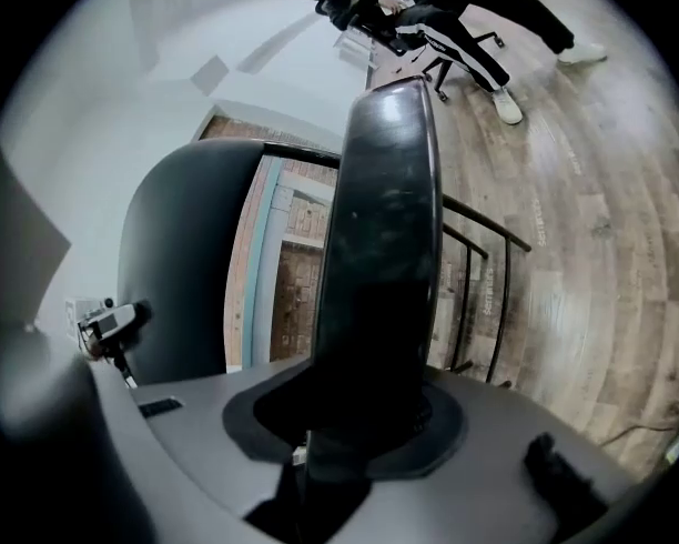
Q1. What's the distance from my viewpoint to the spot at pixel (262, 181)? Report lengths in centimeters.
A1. roughly 112.6 cm

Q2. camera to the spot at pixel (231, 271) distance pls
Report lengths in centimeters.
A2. roughly 103.8 cm

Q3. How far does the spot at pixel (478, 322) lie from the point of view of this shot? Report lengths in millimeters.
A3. roughly 512 mm

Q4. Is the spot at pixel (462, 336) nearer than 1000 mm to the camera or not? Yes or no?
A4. yes

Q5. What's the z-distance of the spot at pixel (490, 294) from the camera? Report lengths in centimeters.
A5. roughly 48.8 cm

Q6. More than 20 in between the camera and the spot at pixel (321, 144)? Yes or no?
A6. yes

